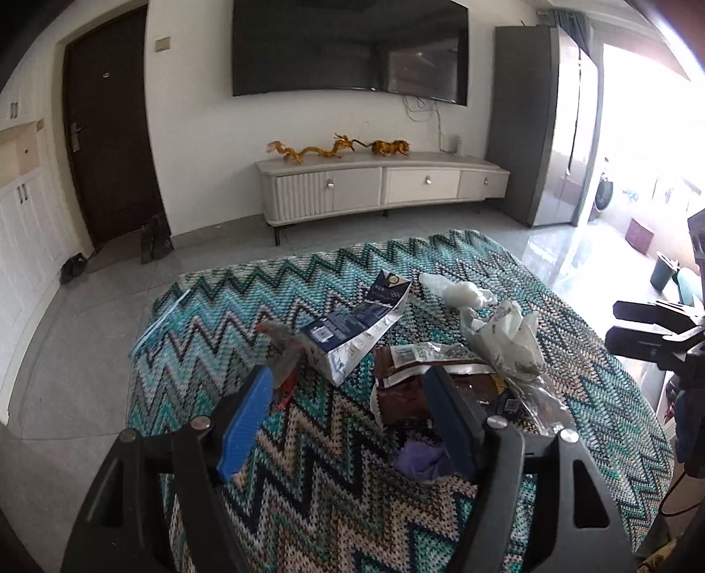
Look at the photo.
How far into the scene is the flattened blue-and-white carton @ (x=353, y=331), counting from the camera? 23.3 cm
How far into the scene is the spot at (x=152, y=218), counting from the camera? 146.5 cm
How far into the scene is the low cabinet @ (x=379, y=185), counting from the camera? 142.0 cm
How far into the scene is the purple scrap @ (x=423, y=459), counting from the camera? 16.3 cm
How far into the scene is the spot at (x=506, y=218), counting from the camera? 187.0 cm
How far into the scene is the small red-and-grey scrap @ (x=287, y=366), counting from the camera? 22.6 cm
